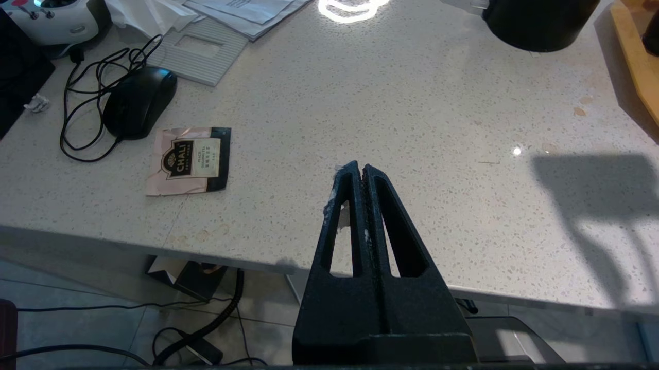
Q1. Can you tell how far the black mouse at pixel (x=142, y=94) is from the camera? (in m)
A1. 0.409

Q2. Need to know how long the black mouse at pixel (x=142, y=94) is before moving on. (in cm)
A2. 10.6

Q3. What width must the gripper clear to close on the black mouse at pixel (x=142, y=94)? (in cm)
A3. 6.4

